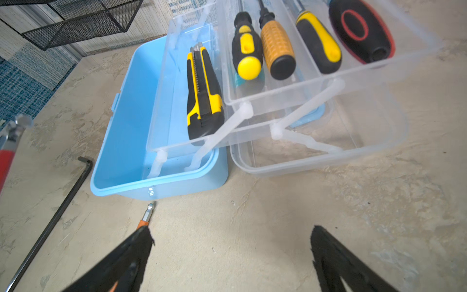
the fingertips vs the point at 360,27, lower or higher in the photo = lower
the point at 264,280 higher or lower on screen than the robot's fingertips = lower
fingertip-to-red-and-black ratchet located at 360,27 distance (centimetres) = 15.9
